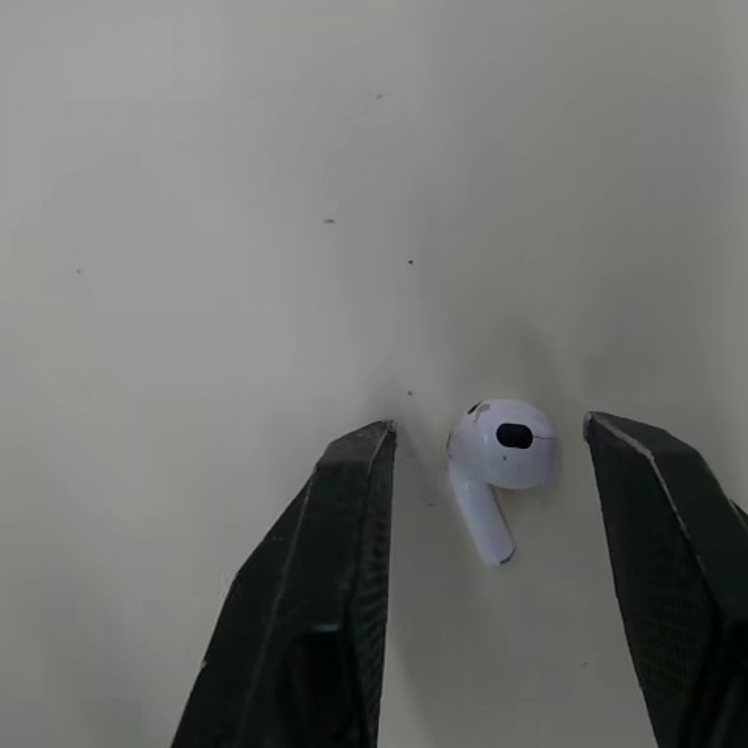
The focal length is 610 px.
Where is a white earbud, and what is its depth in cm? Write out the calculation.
Pixel: (501, 444)
Endpoints: (466, 524), (526, 404)
Size in pixels = sqrt((526 - 466)**2 + (524 - 404)**2) = 134 px
True size ~ 2.3 cm
Depth = focal length * true size / size in pixels = 610 * 2.3 / 134 = 10.5 cm
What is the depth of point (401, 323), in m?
0.101
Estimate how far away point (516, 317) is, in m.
0.102
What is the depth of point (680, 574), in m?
0.065
